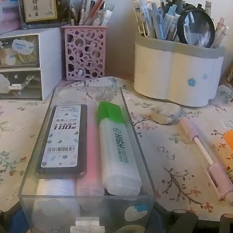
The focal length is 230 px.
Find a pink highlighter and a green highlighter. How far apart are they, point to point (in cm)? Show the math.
Pink highlighter: pixel (90, 149), depth ≈ 15.3 cm
Green highlighter: pixel (117, 149), depth ≈ 14.0 cm
Gap across the image ≈ 1.7 cm
Depth gap = 15.3 - 14.0 = 1.3 cm
Straight-line distance = √(gap across the image² + depth gap²) = √(1.7² + 1.3²) = 2.1 cm
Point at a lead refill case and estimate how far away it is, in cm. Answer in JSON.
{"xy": [63, 138], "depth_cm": 15.5}
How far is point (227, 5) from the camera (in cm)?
31.1
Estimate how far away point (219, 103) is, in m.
0.32
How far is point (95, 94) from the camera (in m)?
0.23
